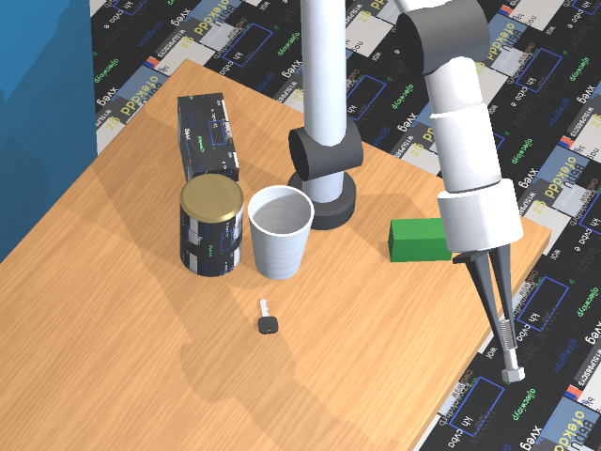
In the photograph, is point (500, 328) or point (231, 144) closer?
point (500, 328)

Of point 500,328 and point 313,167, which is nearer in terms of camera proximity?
point 500,328

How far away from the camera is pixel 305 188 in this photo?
2.214 m

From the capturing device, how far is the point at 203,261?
2154mm

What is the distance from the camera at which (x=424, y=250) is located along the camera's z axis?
2.196 m

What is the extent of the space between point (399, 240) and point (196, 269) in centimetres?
24.2

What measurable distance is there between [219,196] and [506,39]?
52.22 inches

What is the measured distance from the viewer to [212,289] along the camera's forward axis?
216.9 centimetres

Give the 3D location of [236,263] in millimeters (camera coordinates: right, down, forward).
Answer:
(-76, 45, 2182)

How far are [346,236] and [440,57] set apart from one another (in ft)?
1.741

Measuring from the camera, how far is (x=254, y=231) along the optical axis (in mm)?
2123

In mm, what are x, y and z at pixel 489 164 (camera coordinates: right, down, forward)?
(181, -58, 1757)

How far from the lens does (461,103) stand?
174.6 cm

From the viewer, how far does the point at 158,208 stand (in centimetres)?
224.4

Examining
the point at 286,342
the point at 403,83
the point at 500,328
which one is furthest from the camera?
the point at 403,83

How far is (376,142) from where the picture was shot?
314.8cm

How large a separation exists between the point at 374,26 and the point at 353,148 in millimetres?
1203
